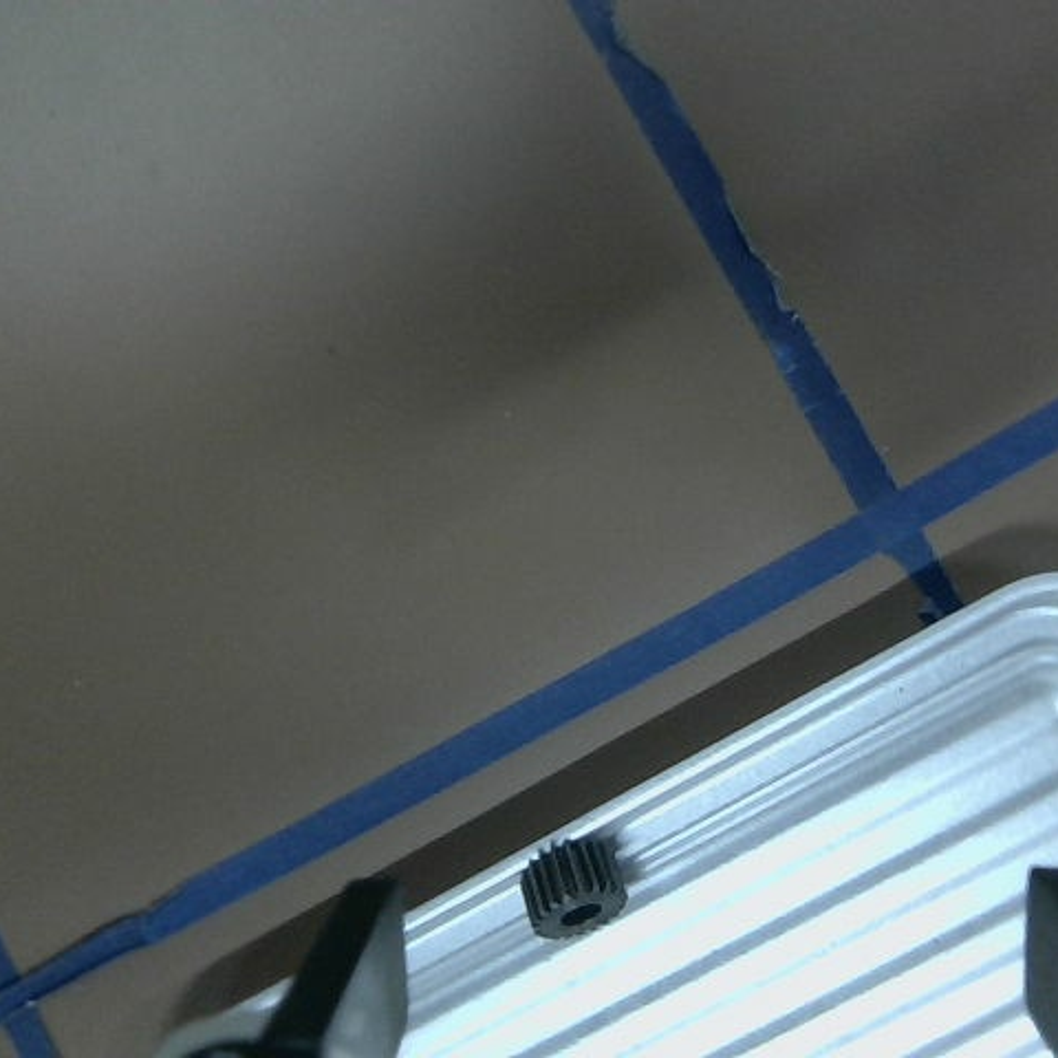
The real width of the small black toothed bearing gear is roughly 2 cm.
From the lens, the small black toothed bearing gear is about 22 cm away.
